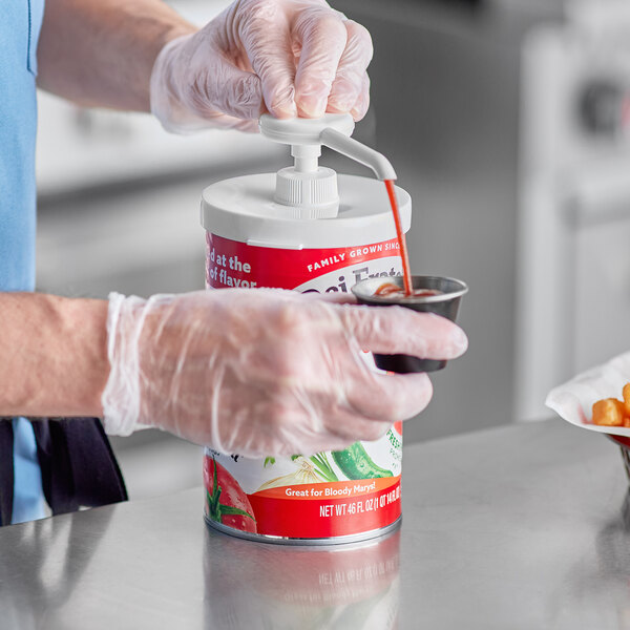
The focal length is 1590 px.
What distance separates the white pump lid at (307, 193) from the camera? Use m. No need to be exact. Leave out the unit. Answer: 0.86
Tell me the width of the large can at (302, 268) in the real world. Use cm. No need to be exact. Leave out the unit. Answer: 13
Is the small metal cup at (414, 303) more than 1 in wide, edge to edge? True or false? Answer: True.
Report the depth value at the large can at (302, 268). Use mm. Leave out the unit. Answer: 833
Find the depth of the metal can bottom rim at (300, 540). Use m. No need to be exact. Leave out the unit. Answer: 0.88
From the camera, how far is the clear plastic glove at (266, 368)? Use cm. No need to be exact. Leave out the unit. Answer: 80
